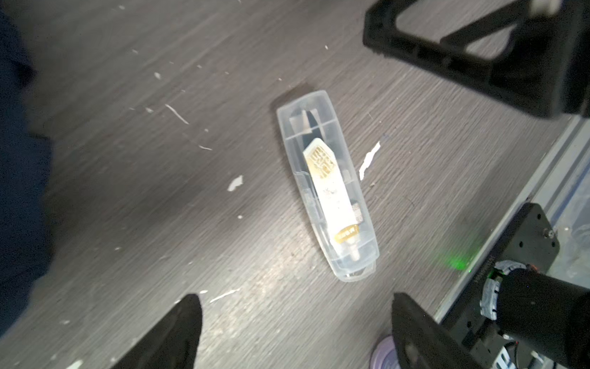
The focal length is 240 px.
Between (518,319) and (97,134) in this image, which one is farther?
(518,319)

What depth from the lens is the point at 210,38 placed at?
0.16m

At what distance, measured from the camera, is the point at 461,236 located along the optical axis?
0.24 metres

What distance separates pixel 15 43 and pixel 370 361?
315mm

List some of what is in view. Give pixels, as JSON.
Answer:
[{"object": "clear plastic case", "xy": [326, 190]}]

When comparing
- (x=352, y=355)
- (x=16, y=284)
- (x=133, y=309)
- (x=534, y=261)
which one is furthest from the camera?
(x=534, y=261)

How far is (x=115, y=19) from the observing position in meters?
0.14

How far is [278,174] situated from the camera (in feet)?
0.59

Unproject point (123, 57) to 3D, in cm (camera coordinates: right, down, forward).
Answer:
(-10.6, -7.4, 14.4)

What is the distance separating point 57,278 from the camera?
13.7cm

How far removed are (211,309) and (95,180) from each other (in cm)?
10.6

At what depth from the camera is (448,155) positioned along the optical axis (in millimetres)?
237

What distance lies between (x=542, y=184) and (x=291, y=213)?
1.024ft

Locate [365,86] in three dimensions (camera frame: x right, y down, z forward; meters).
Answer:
(0.060, -0.079, 0.204)

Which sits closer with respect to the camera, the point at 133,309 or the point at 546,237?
the point at 133,309

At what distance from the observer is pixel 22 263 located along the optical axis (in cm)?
12.5

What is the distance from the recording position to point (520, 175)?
0.900 feet

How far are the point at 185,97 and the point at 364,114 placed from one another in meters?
0.14
